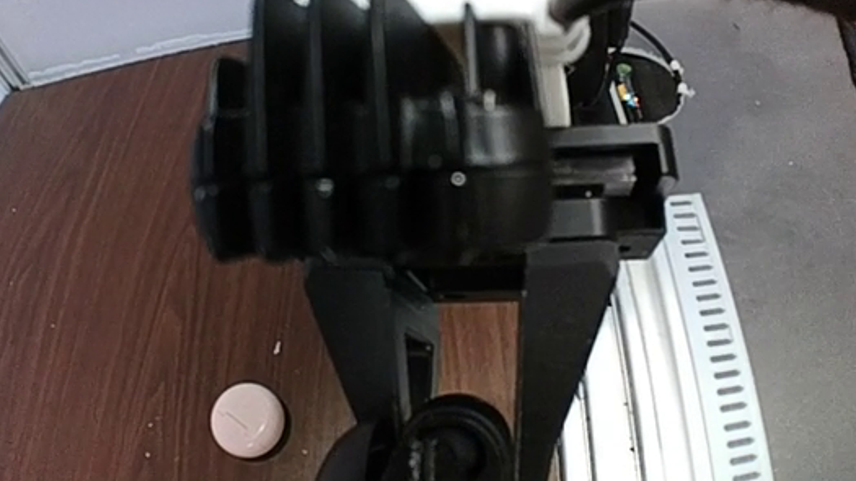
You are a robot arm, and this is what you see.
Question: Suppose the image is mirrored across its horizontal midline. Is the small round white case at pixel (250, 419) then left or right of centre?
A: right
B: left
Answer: B

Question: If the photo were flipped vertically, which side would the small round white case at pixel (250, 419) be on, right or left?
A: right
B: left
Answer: B

